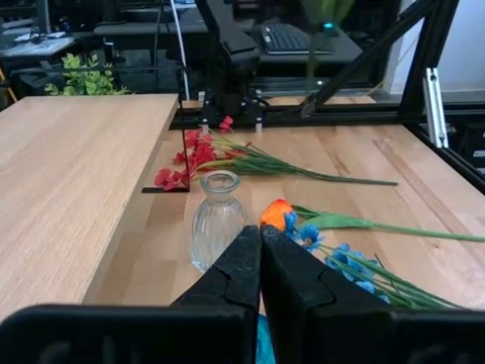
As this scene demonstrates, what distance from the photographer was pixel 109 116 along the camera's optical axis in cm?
34.1

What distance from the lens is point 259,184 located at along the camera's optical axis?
499mm

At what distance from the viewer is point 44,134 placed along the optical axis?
0.300 metres

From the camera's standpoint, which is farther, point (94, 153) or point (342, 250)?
point (342, 250)

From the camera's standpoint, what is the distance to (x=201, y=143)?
1.777ft

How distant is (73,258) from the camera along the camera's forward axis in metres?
0.172

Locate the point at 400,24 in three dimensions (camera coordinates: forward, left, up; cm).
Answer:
(58.5, -27.2, 27.2)

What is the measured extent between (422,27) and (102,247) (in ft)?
2.158

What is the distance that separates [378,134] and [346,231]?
314 millimetres

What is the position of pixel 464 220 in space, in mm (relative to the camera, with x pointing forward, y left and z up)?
(435, -282, -50)

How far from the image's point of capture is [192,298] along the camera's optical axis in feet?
0.197

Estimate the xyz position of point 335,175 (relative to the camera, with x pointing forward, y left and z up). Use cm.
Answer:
(52.4, -14.5, 1.0)

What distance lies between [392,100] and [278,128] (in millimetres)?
274

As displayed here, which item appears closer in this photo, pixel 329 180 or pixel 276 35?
pixel 329 180

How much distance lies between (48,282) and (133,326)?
0.505ft

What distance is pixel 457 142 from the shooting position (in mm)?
712

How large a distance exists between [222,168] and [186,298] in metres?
0.454

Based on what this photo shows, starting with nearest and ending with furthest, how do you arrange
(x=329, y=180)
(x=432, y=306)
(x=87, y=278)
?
(x=87, y=278)
(x=432, y=306)
(x=329, y=180)

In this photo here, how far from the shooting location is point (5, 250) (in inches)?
6.90

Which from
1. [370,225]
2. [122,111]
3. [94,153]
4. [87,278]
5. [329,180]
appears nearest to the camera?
[87,278]

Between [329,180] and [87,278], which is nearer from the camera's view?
[87,278]

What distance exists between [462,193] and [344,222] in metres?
0.201

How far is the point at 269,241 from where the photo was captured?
0.299 feet
